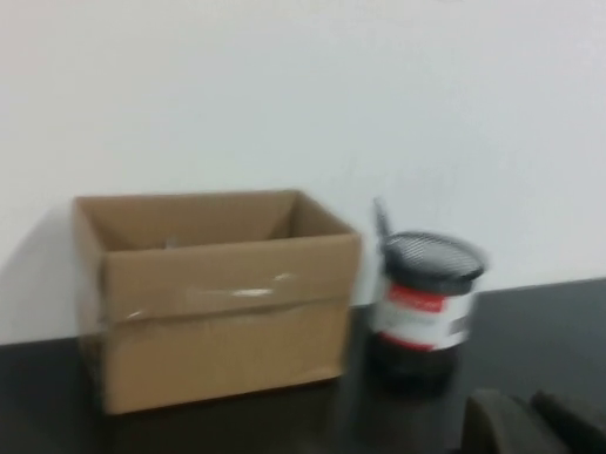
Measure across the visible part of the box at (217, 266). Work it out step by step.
Actual size: about 16.9 cm
Opposite edges: (215, 194), (223, 396)
Size in pixels = sqrt((223 - 215)^2 + (396 - 194)^2) = 202 px
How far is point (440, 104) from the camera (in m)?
0.666
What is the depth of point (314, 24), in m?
0.583
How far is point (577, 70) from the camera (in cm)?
70.8
